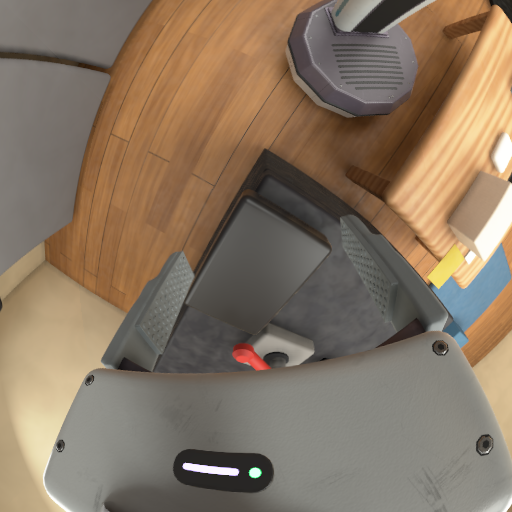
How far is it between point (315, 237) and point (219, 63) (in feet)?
3.171

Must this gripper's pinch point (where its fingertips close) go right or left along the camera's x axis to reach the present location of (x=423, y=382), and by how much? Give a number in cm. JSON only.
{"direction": "right", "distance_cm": 2.8}

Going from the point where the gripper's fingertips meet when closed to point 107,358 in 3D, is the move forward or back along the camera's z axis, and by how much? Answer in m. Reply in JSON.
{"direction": "back", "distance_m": 0.074}

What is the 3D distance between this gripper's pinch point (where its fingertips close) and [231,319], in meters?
0.264

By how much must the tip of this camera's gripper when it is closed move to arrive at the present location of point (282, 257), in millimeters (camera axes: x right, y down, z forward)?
(33, 7, 168)

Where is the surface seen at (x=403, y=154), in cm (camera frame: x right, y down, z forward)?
(75.0, -51.6, 89.9)

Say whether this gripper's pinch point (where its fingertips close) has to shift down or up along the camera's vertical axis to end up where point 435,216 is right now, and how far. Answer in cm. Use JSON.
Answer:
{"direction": "up", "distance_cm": 13.0}

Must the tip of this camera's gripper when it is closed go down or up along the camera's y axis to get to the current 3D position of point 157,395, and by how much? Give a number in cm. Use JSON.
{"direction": "down", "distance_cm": 3.8}

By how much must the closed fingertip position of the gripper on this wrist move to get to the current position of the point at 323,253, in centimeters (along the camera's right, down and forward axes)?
(9.1, 0.1, 16.2)

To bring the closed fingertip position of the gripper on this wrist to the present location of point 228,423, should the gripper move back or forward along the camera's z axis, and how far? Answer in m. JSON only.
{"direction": "back", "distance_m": 0.111}

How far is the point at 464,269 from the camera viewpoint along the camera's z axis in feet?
2.281

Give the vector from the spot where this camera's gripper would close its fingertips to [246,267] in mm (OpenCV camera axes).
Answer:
(-18, 21, 178)

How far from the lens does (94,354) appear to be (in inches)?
44.24

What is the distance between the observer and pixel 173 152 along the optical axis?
95.6 cm

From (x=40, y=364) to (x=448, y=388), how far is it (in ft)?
5.531

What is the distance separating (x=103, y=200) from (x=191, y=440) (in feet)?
4.605

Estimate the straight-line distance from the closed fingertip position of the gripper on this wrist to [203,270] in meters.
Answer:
0.204

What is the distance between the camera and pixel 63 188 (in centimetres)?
83.7

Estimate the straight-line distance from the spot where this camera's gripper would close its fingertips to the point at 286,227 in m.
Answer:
0.152

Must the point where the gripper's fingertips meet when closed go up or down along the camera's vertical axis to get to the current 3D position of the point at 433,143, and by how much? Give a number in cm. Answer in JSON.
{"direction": "up", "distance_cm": 33.7}
